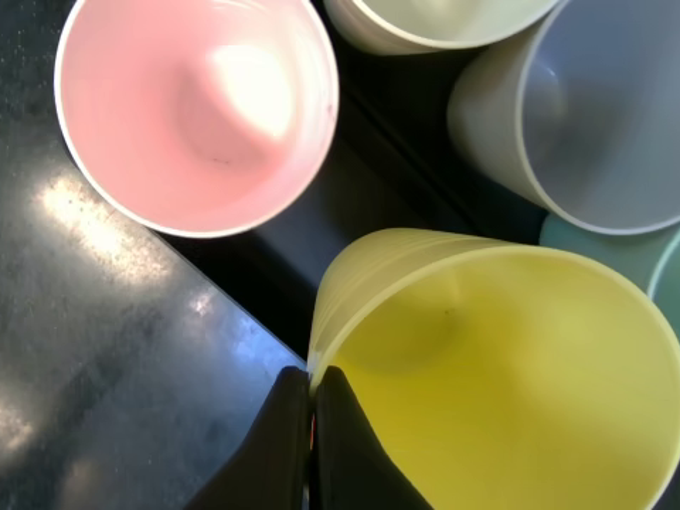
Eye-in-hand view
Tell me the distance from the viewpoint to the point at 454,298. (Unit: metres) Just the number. 0.173
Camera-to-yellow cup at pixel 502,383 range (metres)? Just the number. 0.154
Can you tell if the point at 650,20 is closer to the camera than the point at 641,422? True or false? false
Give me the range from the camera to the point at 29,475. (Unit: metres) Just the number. 0.223
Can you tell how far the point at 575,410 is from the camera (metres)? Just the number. 0.132
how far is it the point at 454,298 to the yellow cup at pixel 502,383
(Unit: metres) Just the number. 0.033
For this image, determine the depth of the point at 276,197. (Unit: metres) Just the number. 0.138
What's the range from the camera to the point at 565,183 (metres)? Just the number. 0.206
